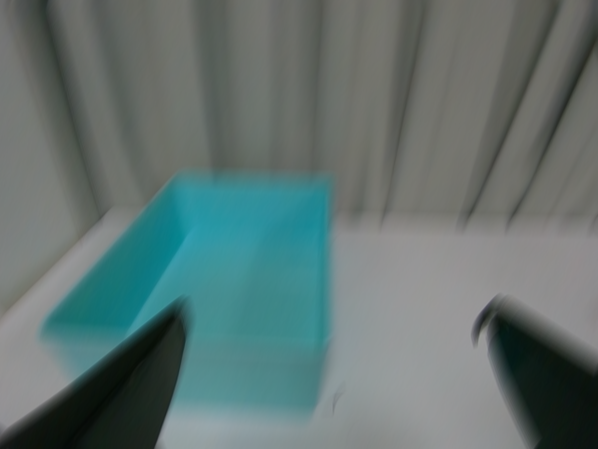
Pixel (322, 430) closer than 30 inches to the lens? Yep
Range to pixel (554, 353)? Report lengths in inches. 3.1
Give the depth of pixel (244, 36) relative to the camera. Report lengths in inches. 18.7
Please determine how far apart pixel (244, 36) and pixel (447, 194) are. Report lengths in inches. 14.8
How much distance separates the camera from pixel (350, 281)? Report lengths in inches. 20.5
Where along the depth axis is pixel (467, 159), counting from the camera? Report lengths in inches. 21.9
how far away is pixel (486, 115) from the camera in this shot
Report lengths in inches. 20.6
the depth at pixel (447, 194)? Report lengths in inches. 23.1
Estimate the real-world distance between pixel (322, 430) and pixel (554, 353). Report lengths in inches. 11.9
